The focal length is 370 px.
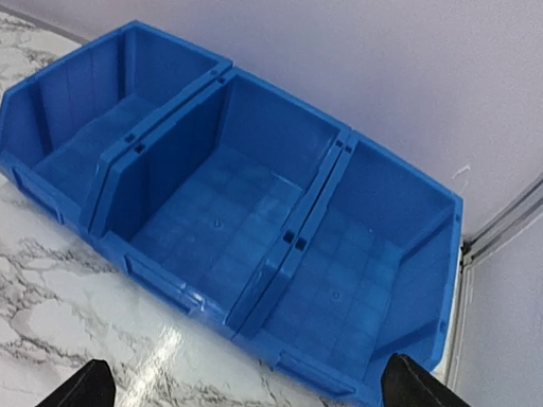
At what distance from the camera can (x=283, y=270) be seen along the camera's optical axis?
259 mm

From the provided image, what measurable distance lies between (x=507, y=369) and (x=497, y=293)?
127 mm

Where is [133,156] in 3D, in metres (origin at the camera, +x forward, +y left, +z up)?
(0.280, 0.112, 0.038)

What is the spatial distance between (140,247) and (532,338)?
44.5 centimetres

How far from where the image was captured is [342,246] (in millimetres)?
428

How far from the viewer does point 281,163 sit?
0.450 meters

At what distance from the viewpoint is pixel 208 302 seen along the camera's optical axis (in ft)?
0.939

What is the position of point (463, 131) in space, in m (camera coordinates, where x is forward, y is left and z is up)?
(0.427, -0.251, 0.091)

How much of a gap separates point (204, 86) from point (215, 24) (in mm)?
164

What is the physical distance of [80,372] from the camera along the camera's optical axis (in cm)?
7.9

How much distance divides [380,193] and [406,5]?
21.9cm

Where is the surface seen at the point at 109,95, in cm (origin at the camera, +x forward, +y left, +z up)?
(43.3, 21.1, 14.1)

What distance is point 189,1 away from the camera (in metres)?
0.446

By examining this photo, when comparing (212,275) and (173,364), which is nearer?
(173,364)

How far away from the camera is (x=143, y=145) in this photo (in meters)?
0.291

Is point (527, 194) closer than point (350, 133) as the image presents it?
No

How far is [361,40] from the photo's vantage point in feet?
1.324

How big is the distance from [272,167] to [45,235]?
0.921 ft

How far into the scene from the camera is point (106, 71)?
400 mm

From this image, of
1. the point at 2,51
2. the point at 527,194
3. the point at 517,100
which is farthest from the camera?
the point at 2,51

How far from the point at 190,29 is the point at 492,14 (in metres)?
0.398

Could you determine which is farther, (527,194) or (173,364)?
(527,194)

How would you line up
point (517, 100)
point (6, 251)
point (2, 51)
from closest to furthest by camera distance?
point (6, 251), point (517, 100), point (2, 51)
